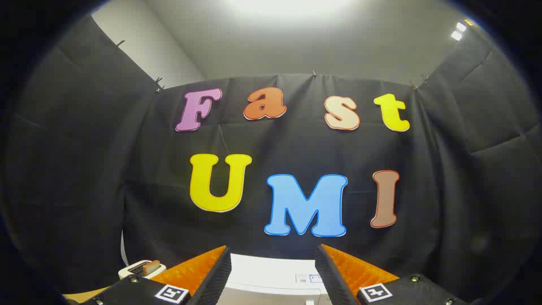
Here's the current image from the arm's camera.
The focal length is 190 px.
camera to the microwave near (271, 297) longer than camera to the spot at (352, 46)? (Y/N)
N
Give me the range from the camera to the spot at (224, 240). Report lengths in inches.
27.6 inches
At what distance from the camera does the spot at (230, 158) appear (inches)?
33.2 inches
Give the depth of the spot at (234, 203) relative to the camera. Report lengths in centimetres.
75.8 centimetres
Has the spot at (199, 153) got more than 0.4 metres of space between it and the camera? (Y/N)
Y
